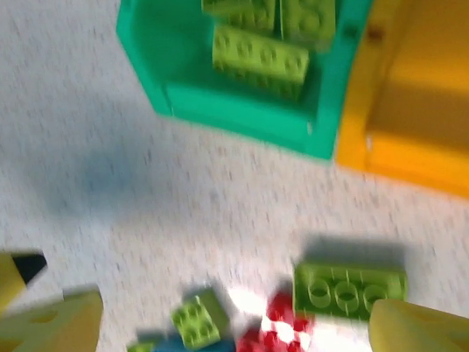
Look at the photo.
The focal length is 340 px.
Question: Once the image is turned upside down by a half-turn rotation, is the long lime brick at (350, 290) on the right or left of the small square lime brick at (200, 320)?
Answer: left

Question: Suppose the long lime brick at (350, 290) is moved to where the small square lime brick at (200, 320) now sits. Which way does it go in the image, right or left?
Answer: left

